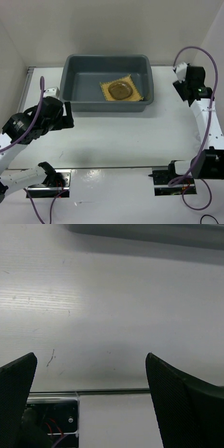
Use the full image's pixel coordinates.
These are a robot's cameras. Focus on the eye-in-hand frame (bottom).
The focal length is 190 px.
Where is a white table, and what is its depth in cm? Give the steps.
Position in the image: (101, 303)
Endpoints: (97, 237), (97, 387)
Size in the image = 387 - 237 = 150 px
Actual size ≈ 32.0 cm
Distance from the camera = focal length × actual size / size in the image = 190 × 32.0 / 150 = 40.5 cm
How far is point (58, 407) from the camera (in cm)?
40.8
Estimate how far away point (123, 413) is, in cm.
42.7
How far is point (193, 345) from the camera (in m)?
0.437
